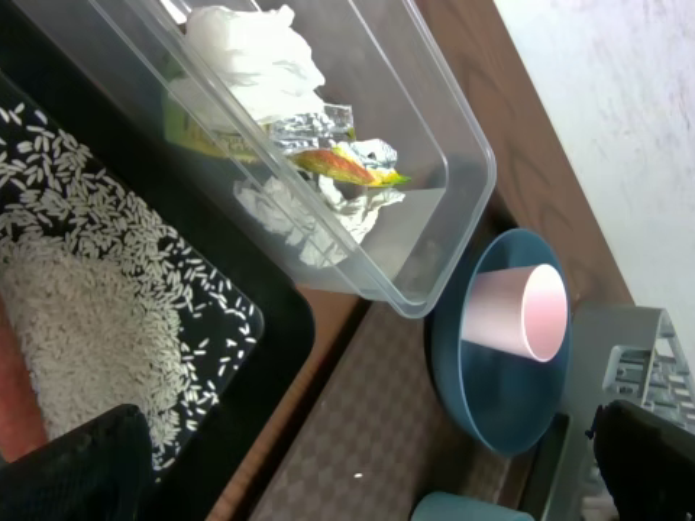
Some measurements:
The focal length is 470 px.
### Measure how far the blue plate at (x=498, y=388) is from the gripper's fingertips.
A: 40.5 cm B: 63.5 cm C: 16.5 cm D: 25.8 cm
A

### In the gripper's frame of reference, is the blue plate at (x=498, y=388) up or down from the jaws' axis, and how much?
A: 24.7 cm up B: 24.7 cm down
B

